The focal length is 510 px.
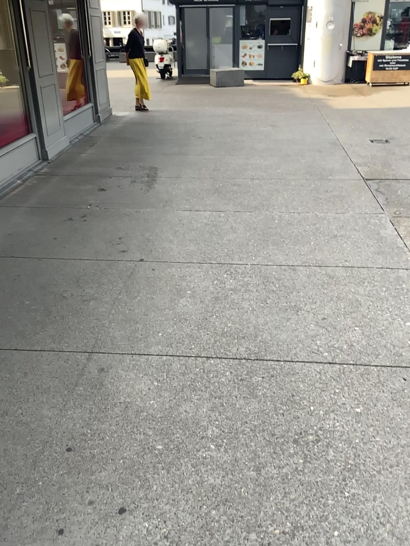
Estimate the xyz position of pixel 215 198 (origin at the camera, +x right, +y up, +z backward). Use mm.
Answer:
(98, 696, -4776)

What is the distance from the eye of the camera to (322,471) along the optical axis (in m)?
1.84

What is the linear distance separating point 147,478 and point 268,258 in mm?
2037

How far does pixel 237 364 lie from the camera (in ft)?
8.00

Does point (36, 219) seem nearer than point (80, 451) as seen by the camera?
No

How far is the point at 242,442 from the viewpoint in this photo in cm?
198

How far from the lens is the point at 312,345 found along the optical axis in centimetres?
257

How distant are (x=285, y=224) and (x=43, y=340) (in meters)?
2.24

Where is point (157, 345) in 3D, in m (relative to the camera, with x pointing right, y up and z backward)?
(-0.24, -0.37, -2.60)

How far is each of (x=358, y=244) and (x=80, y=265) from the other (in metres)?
2.00

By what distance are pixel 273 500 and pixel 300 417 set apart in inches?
17.3

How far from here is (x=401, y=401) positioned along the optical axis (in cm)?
217

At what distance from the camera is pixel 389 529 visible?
1619 millimetres

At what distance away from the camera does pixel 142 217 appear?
171 inches

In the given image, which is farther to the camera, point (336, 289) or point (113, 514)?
point (336, 289)

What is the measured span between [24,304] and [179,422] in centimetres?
140

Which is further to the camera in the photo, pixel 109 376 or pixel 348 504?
pixel 109 376

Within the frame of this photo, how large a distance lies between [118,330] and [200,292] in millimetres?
610

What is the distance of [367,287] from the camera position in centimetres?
313

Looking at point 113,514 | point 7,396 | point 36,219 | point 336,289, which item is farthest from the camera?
point 36,219

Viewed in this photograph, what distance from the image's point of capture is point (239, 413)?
84.2 inches

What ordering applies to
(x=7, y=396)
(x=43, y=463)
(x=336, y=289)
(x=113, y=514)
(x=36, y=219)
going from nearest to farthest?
(x=113, y=514) < (x=43, y=463) < (x=7, y=396) < (x=336, y=289) < (x=36, y=219)

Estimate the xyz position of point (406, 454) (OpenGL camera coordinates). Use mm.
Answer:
(751, -676, -1902)
